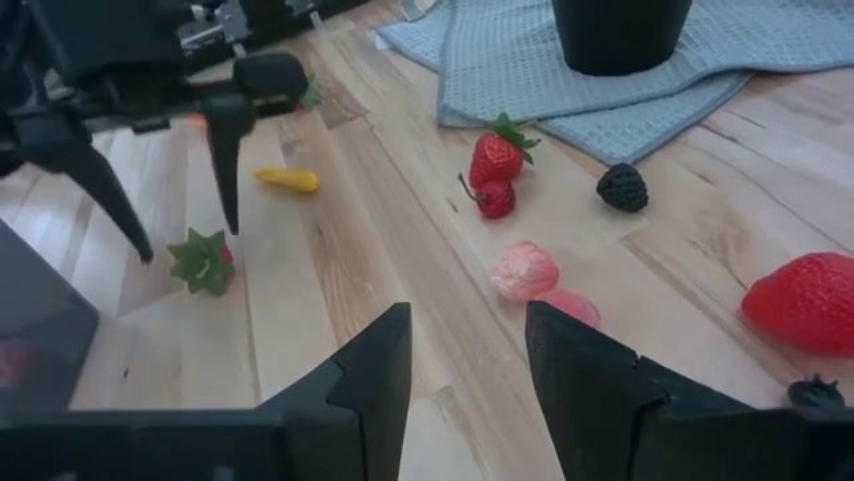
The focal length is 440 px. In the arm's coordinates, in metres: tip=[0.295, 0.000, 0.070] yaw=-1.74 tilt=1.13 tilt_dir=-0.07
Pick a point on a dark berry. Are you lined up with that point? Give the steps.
Dark berry: pixel (621, 189)
Where the gripper would land if lowered vertically: (503, 441)
Gap right in the picture: about 0.077 m
Gap up in the picture: about 0.117 m
Picture right, in the arm's axes = (cos(yaw), sin(yaw)) = (cos(-1.74), sin(-1.74)) = (-0.168, -0.986)
Picture up, in the arm's axes = (-sin(yaw), cos(yaw)) = (0.986, -0.168)
Move = gap right * picture right + gap up * picture up = 0.077 * (-0.168, -0.986) + 0.117 * (0.986, -0.168) = (0.102, -0.096) m
Goal = tip + move = (0.295, 0.000) + (0.102, -0.096) = (0.397, -0.096) m
Distance to move = sqrt(0.102^2 + (-0.096)^2) = 0.140 m
Lined up (within 0.02 m)? 0.140 >= 0.02, so no
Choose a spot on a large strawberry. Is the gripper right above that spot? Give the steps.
Large strawberry: pixel (502, 146)
Where the gripper would land if lowered vertically: (503, 441)
Gap right in the picture: about 0.021 m
Gap up in the picture: about 0.161 m
Picture right, in the arm's axes = (cos(yaw), sin(yaw)) = (cos(-1.74), sin(-1.74)) = (-0.168, -0.986)
Picture up, in the arm's axes = (-sin(yaw), cos(yaw)) = (0.986, -0.168)
Move = gap right * picture right + gap up * picture up = 0.021 * (-0.168, -0.986) + 0.161 * (0.986, -0.168) = (0.155, -0.048) m
Goal = tip + move = (0.295, 0.000) + (0.155, -0.048) = (0.450, -0.048) m
Distance to move = sqrt(0.155^2 + (-0.048)^2) = 0.162 m
Lined up (within 0.02 m)? 0.162 >= 0.02, so no
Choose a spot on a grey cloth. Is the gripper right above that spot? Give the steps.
Grey cloth: pixel (798, 40)
Where the gripper would land if lowered vertically: (503, 441)
Gap right in the picture: about 0.230 m
Gap up in the picture: about 0.240 m
Picture right, in the arm's axes = (cos(yaw), sin(yaw)) = (cos(-1.74), sin(-1.74)) = (-0.168, -0.986)
Picture up, in the arm's axes = (-sin(yaw), cos(yaw)) = (0.986, -0.168)
Move = gap right * picture right + gap up * picture up = 0.230 * (-0.168, -0.986) + 0.240 * (0.986, -0.168) = (0.198, -0.267) m
Goal = tip + move = (0.295, 0.000) + (0.198, -0.267) = (0.493, -0.267) m
Distance to move = sqrt(0.198^2 + (-0.267)^2) = 0.332 m
Lined up (within 0.02 m)? 0.332 >= 0.02, so no
